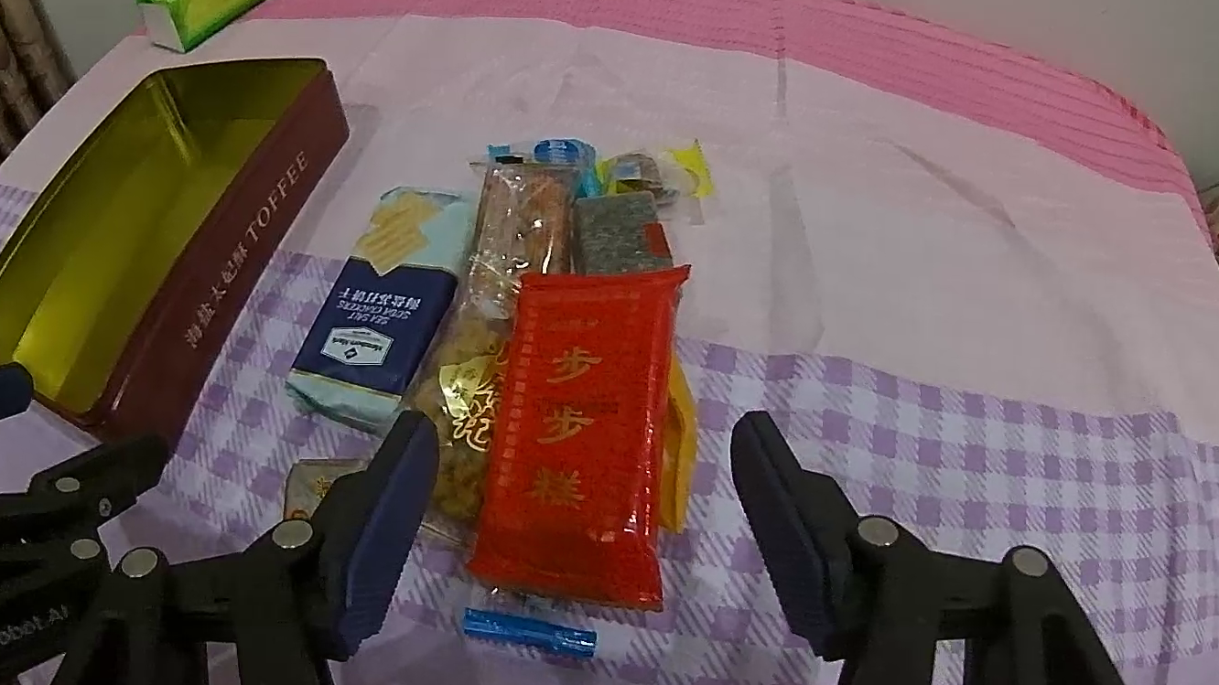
- If the aim is to nudge the blue soda-cracker pack so it ends up nearer the red packet at <578, 432>, should the gripper contact the blue soda-cracker pack on its right or left side from the camera's perspective?
a: left b: right
- a: left
- After the blue soda-cracker pack and the red packet at <578, 432> trade places, the red packet at <578, 432> ends up on which side of where it started in the image, left or right?
a: left b: right
- a: left
- If the maroon tin at <222, 238> slid sideways at a constant speed, which way, right or left, would get it out of the photo sooner?
a: right b: left
- b: left
